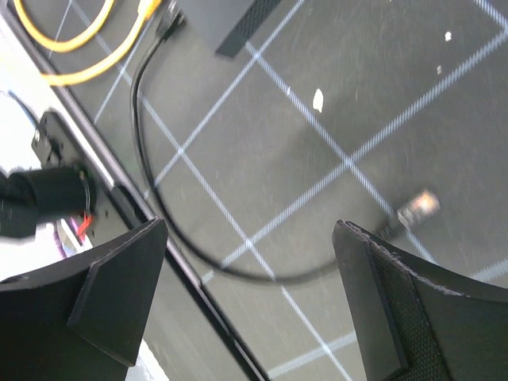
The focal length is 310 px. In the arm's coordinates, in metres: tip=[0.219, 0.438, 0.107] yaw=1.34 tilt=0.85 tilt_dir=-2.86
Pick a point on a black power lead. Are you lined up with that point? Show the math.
Black power lead: at (171, 19)
Spot straight below the gripper: (313, 197)
Offset right in the picture: about -0.114 m
Offset up in the picture: about 0.136 m
Picture right, in the arm's axes = (cos(yaw), sin(yaw)) = (cos(1.34), sin(1.34)) = (0.229, 0.973)
Picture up, in the arm's axes = (-sin(yaw), cos(yaw)) = (-0.973, 0.229)
Move = offset right * picture right + offset up * picture up = -0.114 * (0.229, 0.973) + 0.136 * (-0.973, 0.229) = (-0.158, -0.080) m
Target = tip + move = (0.219, 0.438) + (-0.158, -0.080) = (0.061, 0.358) m
Length of the move = sqrt((-0.158)^2 + (-0.080)^2) = 0.177 m
Lined up (within 0.02 m)? 0.177 >= 0.02, so no
